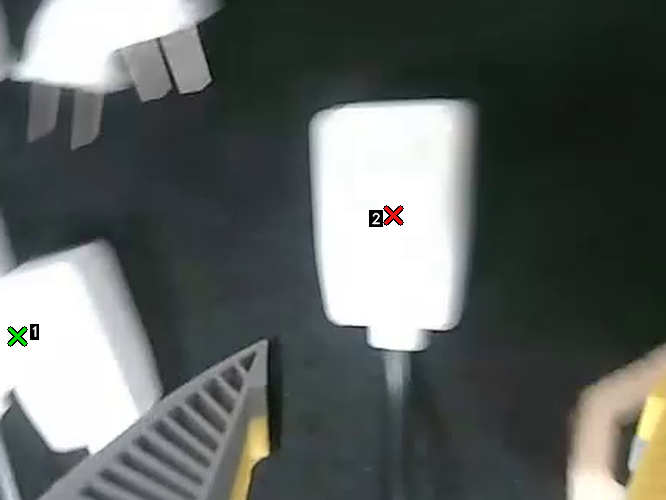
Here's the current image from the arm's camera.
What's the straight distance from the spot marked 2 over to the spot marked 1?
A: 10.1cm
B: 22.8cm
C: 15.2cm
A
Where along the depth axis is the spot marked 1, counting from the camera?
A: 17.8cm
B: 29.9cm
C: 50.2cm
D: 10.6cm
A
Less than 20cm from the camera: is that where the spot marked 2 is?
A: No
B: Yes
B
